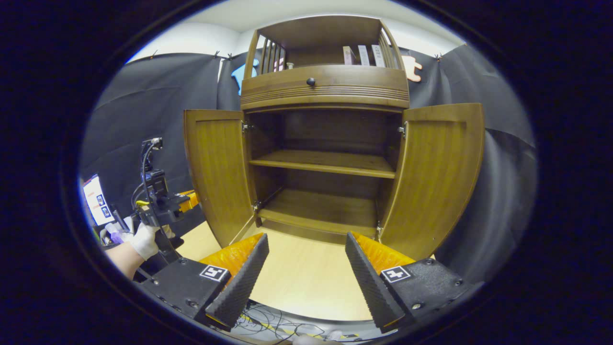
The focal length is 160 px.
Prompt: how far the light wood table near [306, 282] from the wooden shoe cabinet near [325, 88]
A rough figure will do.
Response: About 71 centimetres.

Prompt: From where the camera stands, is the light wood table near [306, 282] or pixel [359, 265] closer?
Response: Pixel [359, 265].

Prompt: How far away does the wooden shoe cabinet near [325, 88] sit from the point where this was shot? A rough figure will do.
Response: About 39 centimetres.

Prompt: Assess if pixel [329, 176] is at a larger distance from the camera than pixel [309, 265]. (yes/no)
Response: Yes.

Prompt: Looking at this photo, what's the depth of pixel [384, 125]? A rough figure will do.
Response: About 69 centimetres.

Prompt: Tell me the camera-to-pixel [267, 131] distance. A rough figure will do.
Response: About 67 centimetres.

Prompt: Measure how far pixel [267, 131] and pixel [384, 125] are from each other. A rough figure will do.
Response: About 59 centimetres.

